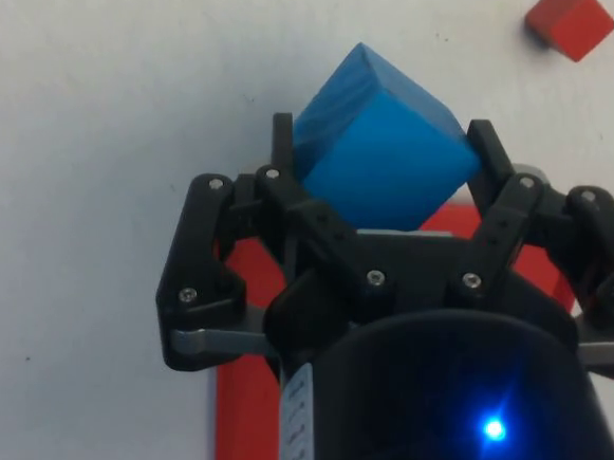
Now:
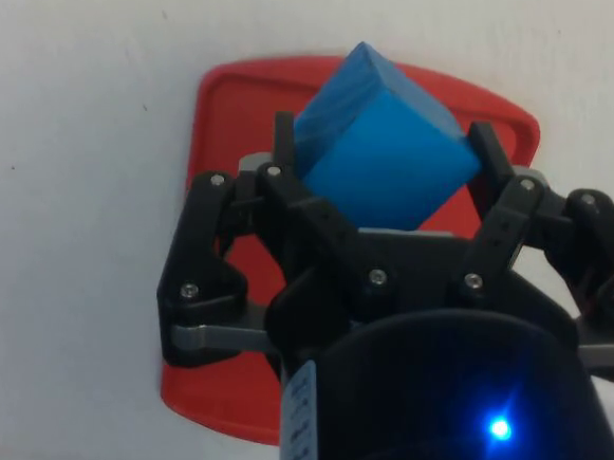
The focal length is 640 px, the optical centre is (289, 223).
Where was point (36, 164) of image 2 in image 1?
[51, 351]
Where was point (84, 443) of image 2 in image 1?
out of view
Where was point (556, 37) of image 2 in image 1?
[599, 143]
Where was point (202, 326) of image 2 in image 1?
moved
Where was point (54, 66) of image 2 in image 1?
[58, 254]
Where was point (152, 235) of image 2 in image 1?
[185, 397]
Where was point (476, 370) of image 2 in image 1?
on the gripper
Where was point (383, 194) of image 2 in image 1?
moved
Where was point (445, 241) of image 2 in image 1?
on the gripper
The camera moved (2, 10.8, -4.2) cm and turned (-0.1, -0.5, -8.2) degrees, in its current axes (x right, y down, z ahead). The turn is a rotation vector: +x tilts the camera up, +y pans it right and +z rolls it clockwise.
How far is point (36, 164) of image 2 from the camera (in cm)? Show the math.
In image 1: (51, 351)
Lens distortion: small
Corrected for the turn = (51, 351) rotated by (0.1, 0.5, 8.2) degrees = (42, 315)
Disparity in y = 315 - 164 = 151 px
Pixels from centre = 315 - 223 = 92 px
Depth = (focal length · move down - pixels from centre · move ahead) / disparity = (640 · 10.8 - 92 · (-4.2)) / 151 = (6912 - (-386.4)) / 151 = 7298.4 / 151 = 48.3 cm
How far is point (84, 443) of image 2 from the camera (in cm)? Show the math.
In image 1: out of view, so can't triangulate
Estimated depth ≈ 66.1 cm
